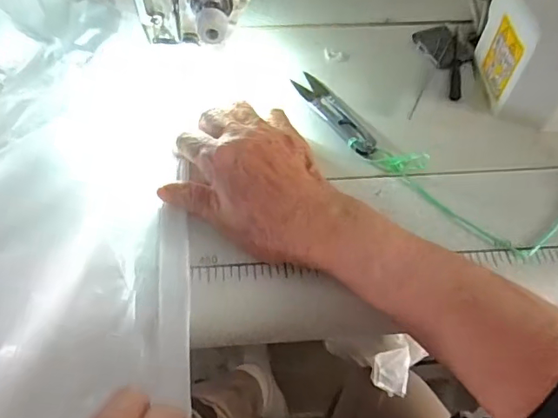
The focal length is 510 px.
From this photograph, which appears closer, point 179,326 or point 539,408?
point 539,408

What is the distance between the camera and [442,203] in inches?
14.16

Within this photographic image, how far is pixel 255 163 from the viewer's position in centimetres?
31.4

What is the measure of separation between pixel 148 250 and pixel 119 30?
0.188m

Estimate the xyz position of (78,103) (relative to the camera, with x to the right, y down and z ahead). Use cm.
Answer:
(-14.7, -7.7, 36.9)

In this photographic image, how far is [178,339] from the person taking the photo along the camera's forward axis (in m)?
0.308

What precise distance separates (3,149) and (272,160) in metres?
0.179

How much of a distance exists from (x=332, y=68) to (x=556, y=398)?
297 millimetres

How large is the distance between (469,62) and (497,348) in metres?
0.269

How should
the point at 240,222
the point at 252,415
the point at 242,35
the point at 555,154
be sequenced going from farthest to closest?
the point at 252,415 → the point at 242,35 → the point at 555,154 → the point at 240,222

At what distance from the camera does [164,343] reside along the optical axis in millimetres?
305

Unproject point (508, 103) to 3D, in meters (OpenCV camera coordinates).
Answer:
(0.178, -0.082, 0.393)

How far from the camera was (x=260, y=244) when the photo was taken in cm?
30.9

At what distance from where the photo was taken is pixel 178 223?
344mm

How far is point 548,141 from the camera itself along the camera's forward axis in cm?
40.0

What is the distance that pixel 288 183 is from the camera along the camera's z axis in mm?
308

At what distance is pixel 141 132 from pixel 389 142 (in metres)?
0.188

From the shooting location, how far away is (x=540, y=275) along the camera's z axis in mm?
333

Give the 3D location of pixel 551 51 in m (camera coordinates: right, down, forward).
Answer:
(0.189, -0.109, 0.350)

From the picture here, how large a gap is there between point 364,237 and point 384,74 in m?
0.196

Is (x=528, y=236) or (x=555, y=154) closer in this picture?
(x=528, y=236)

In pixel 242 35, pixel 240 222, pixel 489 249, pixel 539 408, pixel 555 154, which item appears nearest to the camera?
pixel 539 408

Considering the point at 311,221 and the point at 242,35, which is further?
the point at 242,35
